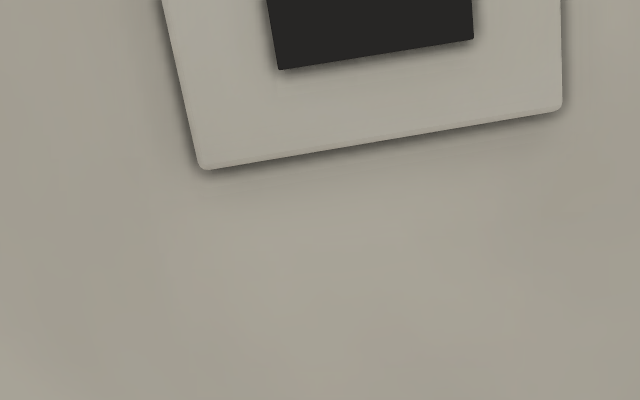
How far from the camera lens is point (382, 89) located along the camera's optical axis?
0.264 m

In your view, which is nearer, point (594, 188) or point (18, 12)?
point (18, 12)

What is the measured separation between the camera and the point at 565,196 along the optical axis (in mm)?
306

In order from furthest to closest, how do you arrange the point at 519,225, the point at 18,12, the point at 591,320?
1. the point at 591,320
2. the point at 519,225
3. the point at 18,12

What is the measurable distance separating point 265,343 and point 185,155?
124mm

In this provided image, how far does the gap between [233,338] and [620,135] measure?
259mm

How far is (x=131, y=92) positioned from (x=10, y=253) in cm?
11.4

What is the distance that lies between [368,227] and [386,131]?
6.0cm

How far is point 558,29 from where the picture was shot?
265mm

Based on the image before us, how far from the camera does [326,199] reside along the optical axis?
29.2cm

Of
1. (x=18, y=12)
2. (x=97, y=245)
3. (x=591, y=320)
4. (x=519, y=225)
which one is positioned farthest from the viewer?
(x=591, y=320)

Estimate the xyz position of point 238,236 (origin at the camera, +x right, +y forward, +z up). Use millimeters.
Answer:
(-47, 293, -21)

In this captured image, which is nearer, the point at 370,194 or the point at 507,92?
the point at 507,92

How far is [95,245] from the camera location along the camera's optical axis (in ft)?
0.939

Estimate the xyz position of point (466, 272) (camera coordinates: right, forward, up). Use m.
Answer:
(0.090, 0.313, -0.044)

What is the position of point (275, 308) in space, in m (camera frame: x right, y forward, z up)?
(-0.027, 0.307, -0.065)

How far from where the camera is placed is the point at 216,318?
0.305 meters

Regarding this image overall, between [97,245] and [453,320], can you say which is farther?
[453,320]

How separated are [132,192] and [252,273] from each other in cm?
8.1

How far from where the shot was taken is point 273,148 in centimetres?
26.6

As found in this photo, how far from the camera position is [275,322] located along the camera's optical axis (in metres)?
0.309

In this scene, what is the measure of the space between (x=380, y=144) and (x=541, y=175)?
0.325 ft

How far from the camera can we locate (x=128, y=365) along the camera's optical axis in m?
0.308
